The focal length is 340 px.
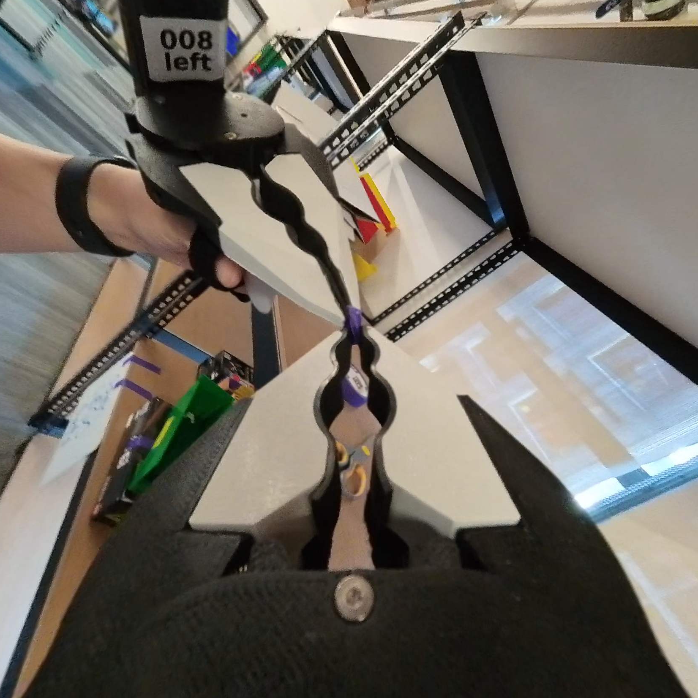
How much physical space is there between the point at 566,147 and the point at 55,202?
81.0 cm

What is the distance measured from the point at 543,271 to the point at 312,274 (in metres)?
1.090

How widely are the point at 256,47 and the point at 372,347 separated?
6630 mm

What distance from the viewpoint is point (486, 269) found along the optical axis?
45.36 inches

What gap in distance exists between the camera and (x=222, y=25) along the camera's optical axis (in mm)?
171

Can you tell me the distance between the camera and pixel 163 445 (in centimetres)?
66.5

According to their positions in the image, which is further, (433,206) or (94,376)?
(433,206)

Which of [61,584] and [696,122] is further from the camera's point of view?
[61,584]

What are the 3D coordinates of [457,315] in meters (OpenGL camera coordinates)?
(0.372, 0.111, -1.146)

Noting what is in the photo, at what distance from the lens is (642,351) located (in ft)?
2.474

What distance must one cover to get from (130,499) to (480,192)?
4.633 feet

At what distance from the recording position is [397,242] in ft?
5.176

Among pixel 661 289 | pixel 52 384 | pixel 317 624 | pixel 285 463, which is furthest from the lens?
pixel 52 384

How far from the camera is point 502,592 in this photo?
4.9 cm

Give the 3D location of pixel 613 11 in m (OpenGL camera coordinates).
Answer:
(1.072, 1.357, -1.383)

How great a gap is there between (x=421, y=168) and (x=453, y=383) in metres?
1.199

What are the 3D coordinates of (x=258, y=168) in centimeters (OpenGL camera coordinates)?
(-4.8, 9.6, -18.8)

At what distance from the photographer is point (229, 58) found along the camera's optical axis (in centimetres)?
465.4

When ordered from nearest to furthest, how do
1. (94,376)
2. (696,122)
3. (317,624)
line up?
(317,624) < (696,122) < (94,376)

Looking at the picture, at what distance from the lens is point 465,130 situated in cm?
91.0

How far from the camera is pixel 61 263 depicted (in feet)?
6.074

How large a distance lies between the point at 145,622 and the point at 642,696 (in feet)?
0.217

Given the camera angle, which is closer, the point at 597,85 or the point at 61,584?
the point at 597,85
